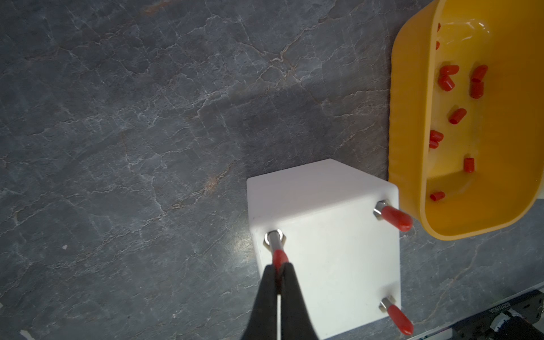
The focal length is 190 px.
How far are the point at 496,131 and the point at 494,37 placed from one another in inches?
4.22

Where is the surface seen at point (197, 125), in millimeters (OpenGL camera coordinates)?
(-82, 42, -205)

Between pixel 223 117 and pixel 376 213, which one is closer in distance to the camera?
pixel 376 213

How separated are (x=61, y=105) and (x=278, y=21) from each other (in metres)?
0.225

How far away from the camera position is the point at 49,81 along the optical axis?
176 millimetres

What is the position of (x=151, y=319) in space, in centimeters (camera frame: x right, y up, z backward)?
(-15.6, -17.9, -24.1)

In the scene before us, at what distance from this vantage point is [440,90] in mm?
243

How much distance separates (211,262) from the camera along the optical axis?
24.0 cm

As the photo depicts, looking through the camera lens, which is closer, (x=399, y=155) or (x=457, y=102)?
(x=399, y=155)

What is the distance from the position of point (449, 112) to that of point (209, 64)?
30.4 centimetres

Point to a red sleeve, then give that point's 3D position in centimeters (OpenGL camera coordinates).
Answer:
(279, 255), at (0.3, -4.4, -10.3)

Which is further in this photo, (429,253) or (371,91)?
(429,253)

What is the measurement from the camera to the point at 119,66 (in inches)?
7.20

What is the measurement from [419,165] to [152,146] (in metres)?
0.277

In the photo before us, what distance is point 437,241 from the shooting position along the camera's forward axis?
298mm

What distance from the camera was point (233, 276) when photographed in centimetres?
24.9

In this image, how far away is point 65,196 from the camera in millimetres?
197

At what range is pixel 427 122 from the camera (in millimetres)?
181
